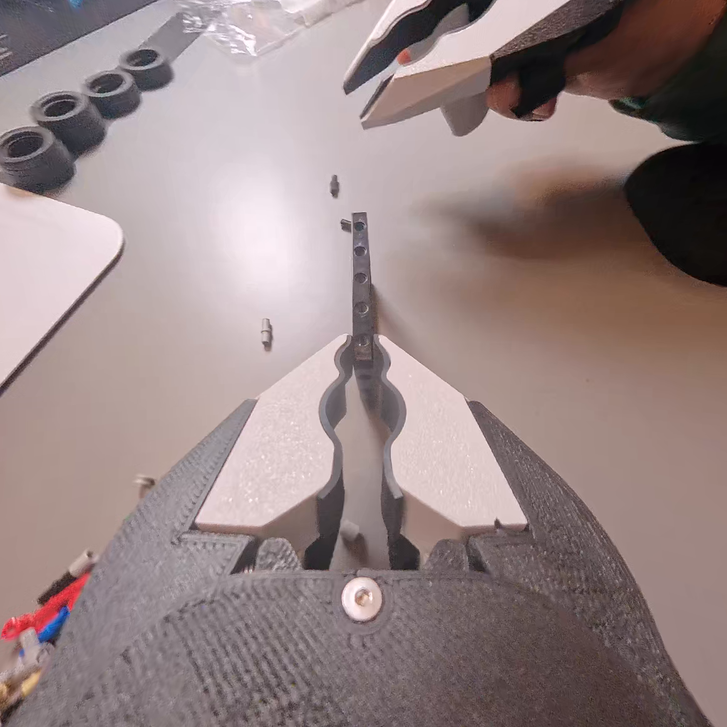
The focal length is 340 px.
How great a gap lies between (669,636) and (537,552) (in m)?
0.155

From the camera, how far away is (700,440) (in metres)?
0.178

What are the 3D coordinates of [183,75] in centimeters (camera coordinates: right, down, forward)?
(-17.2, -27.5, 32.5)

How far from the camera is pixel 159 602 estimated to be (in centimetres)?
5.3

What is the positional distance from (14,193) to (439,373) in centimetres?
33.2

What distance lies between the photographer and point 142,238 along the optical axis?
23.7 cm

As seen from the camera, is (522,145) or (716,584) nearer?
(716,584)

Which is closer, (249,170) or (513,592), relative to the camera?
(513,592)

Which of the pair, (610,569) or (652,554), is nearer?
(610,569)

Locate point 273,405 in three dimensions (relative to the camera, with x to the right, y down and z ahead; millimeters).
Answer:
(-25, 12, 94)

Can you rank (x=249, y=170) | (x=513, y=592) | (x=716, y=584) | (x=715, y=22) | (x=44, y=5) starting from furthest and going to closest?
(x=44, y=5)
(x=249, y=170)
(x=715, y=22)
(x=716, y=584)
(x=513, y=592)

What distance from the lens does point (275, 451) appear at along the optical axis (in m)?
0.079

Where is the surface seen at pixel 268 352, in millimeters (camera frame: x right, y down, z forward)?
(-57, -7, 200)

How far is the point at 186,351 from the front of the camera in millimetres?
199

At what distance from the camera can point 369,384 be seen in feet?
0.571

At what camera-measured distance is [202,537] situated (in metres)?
0.062

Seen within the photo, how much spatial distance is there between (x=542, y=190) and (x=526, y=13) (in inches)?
5.19

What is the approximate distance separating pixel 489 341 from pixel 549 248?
0.092 meters

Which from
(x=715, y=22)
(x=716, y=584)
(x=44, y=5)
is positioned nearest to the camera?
(x=716, y=584)

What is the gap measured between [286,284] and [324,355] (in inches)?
4.76

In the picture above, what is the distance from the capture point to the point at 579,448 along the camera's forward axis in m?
0.176

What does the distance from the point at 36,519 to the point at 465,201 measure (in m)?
0.320

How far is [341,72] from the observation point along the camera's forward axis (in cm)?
32.9
